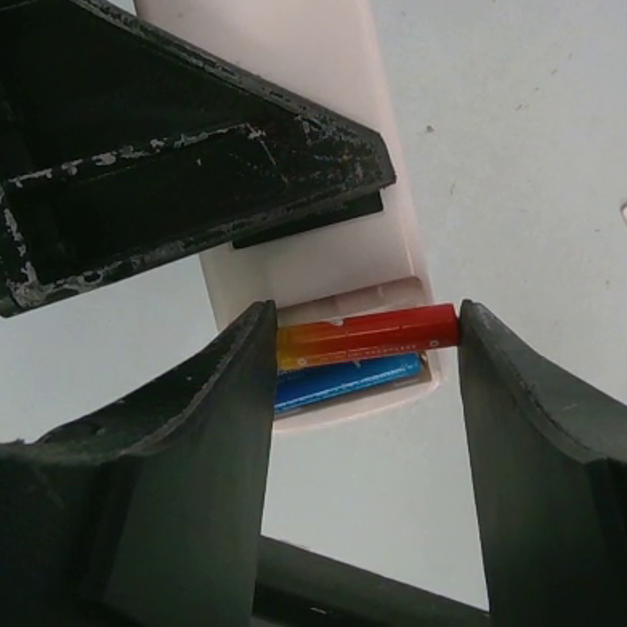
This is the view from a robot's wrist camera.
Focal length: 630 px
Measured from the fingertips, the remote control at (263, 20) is 7.4 cm away.
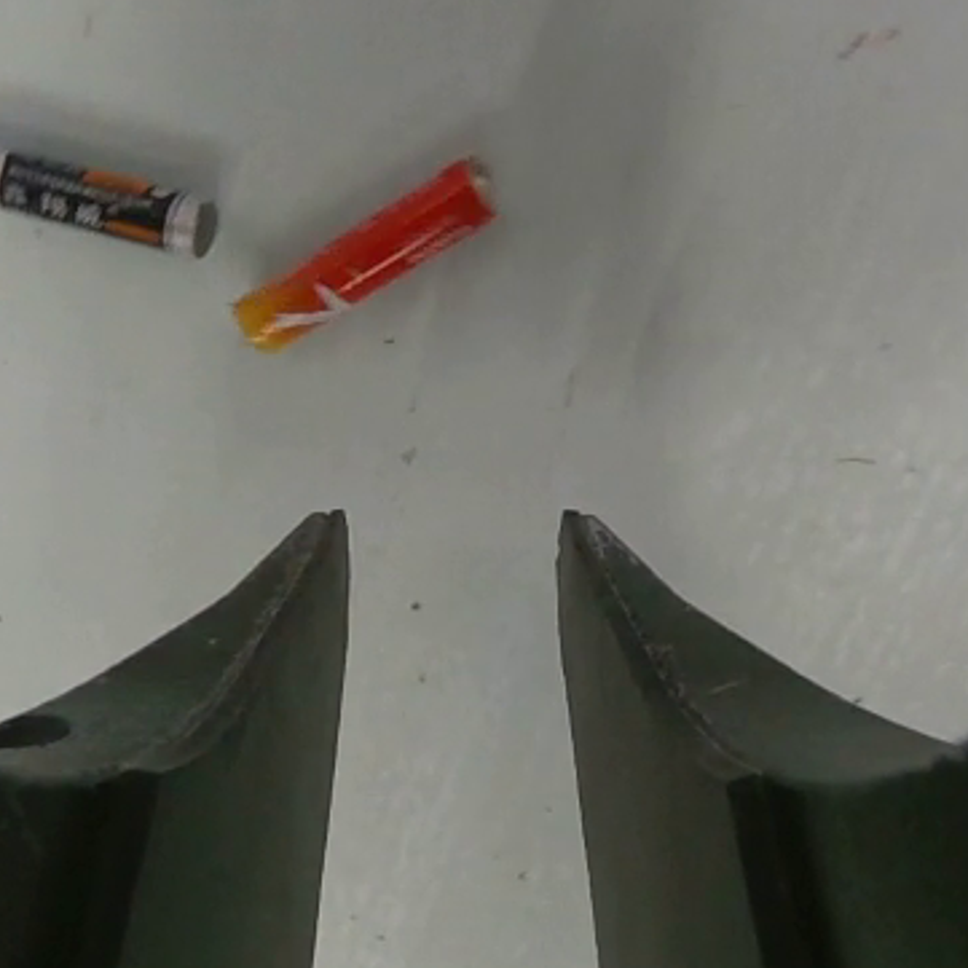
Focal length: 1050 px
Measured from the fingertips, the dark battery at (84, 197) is 7.7 cm away.
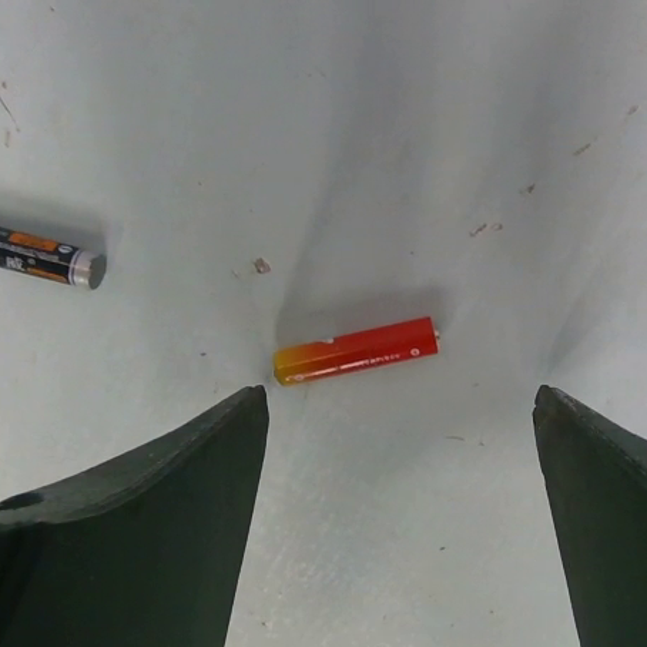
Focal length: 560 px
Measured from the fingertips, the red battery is 1.7 cm away.
